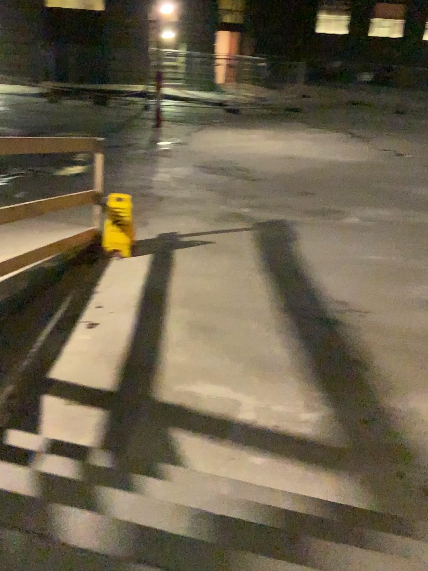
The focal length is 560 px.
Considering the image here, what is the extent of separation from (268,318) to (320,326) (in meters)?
0.45

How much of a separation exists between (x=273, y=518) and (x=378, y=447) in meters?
1.28

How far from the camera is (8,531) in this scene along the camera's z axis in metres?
1.75

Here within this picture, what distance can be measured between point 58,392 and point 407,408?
231 cm

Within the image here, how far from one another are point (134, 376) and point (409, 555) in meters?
2.24

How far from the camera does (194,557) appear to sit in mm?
1820

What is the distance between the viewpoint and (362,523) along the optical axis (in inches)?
97.6

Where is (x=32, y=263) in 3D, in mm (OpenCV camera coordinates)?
(-1557, -186, 4768)

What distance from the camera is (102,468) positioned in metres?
2.60

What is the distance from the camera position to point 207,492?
2.57 metres

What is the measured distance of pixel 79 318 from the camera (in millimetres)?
4587

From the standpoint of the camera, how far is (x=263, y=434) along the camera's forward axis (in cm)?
343

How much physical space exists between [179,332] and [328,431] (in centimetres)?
152

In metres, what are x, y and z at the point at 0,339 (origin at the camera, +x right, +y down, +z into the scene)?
(-1.58, 0.40, 4.16)

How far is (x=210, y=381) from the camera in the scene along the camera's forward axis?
3.92 metres

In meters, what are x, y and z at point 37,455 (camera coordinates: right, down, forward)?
(-0.82, 0.79, 2.64)

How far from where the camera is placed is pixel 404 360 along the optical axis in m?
4.27

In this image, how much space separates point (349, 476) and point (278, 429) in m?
0.54
